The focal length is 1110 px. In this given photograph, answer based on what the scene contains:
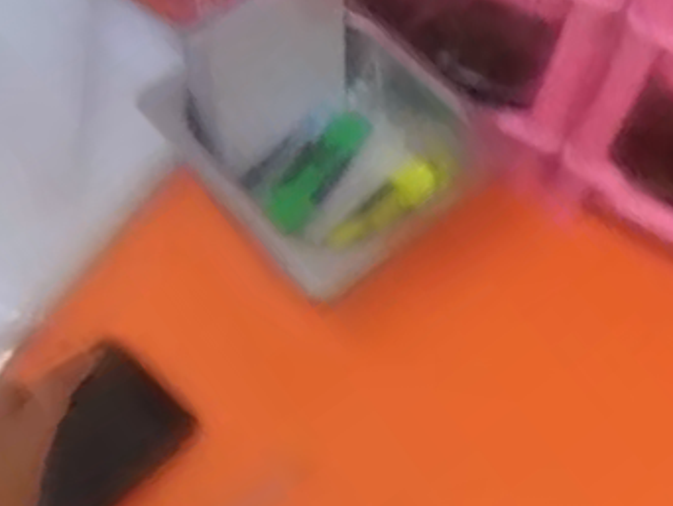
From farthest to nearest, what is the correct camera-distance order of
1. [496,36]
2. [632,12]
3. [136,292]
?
1. [496,36]
2. [136,292]
3. [632,12]

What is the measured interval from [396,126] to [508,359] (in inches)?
6.58

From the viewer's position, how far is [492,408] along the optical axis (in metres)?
0.74

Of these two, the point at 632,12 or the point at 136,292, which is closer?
the point at 632,12

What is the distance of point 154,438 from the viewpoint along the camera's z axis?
2.017 ft

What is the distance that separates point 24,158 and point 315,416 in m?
0.24

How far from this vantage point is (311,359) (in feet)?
2.28

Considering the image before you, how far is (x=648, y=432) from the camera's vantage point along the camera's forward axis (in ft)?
2.51

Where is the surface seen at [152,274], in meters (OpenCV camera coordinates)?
(-0.111, 0.013, 0.674)

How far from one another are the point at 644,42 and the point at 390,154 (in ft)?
0.58

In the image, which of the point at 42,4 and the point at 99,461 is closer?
the point at 99,461

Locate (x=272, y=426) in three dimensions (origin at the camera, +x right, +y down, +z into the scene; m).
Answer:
(-0.039, 0.103, 0.681)

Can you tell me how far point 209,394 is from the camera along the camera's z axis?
672 mm

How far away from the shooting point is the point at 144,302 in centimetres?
67.1

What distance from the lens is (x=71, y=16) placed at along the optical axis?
73.4 cm

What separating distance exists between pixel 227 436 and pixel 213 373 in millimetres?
38

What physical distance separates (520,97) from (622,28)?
4.55 inches

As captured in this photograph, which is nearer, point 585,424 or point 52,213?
point 52,213

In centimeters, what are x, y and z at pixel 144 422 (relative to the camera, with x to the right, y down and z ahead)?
(-10.4, 9.1, 61.2)

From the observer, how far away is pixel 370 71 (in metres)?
0.70

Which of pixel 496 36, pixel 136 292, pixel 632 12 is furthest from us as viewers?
pixel 496 36

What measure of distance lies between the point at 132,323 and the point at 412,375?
18.2 centimetres

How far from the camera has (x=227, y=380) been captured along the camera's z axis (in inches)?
26.68
